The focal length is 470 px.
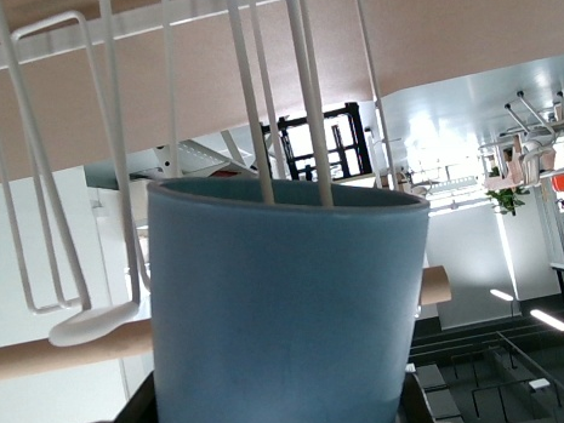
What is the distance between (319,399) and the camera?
108 millimetres

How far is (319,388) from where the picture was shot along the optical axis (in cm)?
10.7

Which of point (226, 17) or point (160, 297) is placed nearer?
point (160, 297)

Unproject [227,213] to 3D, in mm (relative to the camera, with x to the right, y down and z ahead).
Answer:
(-11, 0, 98)

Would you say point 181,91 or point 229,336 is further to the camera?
point 181,91

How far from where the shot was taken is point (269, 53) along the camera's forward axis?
0.363 metres

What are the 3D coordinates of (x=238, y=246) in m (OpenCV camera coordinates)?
(-0.009, 0.007, 0.098)

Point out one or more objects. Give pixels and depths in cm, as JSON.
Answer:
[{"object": "wooden dowel", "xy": [30, 356], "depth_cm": 19.8}, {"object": "cup", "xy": [285, 338], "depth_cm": 10.3}]

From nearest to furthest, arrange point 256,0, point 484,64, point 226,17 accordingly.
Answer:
point 256,0 → point 226,17 → point 484,64

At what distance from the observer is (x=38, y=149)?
0.560 feet

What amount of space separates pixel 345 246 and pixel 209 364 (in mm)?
42

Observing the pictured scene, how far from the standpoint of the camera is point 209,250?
0.332 feet

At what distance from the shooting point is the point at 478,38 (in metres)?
0.410

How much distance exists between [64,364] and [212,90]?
10.86 inches

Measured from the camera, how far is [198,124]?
1.666 ft

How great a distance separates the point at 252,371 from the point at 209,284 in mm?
22

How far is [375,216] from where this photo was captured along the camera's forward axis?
0.099 metres

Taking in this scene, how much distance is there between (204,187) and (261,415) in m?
0.066
